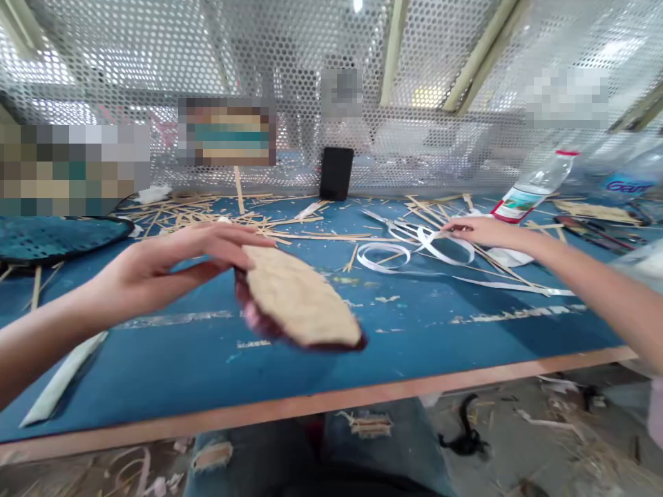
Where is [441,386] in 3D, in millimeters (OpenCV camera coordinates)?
(115, 191, 231)

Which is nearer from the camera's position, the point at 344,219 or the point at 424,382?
the point at 424,382

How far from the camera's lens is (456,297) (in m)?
0.340

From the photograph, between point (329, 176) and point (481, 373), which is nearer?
point (481, 373)

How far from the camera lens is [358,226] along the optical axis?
493 millimetres

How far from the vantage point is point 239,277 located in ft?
0.535

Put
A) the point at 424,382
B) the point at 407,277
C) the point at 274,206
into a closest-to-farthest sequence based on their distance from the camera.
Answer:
the point at 424,382 < the point at 407,277 < the point at 274,206

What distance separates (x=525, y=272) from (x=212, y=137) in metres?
0.671

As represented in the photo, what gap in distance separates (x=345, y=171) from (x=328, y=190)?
7.5 centimetres

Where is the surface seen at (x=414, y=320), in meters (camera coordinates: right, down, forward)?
(0.111, 0.128, 0.296)

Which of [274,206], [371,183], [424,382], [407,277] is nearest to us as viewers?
[424,382]

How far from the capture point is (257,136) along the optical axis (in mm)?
451

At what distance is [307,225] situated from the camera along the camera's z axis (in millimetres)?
482

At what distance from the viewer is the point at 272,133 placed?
458 millimetres

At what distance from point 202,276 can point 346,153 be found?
0.519 m

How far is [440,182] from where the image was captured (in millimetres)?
766

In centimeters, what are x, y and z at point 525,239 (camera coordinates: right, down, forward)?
(27.4, -1.7, 32.4)

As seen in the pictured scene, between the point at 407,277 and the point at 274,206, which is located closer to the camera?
the point at 407,277

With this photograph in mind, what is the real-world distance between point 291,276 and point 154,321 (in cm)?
19.7

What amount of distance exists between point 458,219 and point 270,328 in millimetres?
414

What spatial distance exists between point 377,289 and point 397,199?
1.382 ft

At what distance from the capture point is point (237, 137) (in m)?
0.440

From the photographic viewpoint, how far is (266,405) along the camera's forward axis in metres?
0.207
